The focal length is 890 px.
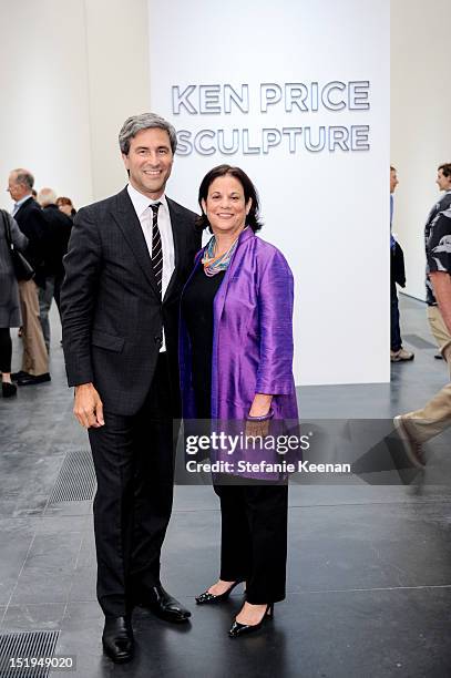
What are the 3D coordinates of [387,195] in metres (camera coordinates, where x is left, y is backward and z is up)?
(-1.27, -6.95, 1.12)

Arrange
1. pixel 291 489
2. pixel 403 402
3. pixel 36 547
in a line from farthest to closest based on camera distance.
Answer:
1. pixel 403 402
2. pixel 291 489
3. pixel 36 547

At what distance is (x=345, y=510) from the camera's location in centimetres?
427

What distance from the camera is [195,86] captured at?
6727 mm

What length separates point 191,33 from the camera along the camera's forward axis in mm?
6707

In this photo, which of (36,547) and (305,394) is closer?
(36,547)

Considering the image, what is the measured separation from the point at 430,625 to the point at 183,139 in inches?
181

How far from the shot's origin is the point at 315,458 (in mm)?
5125

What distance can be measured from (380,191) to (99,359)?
4.46 metres

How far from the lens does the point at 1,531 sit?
4.13 m

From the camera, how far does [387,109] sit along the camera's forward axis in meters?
6.86

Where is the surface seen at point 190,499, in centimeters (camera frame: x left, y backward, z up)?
(18, -451, -81)

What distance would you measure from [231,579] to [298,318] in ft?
12.8

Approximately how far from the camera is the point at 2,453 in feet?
18.0

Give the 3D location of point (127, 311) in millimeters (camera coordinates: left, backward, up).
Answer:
(323, -2941, 90)

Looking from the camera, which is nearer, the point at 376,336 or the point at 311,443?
the point at 311,443

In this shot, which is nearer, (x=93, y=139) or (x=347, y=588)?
(x=347, y=588)

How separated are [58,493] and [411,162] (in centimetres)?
919

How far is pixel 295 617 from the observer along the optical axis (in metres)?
3.18

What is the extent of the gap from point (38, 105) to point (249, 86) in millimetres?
7967

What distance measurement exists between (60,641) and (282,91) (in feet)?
15.9

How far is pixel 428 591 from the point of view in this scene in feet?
11.0

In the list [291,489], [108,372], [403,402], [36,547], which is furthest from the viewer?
[403,402]
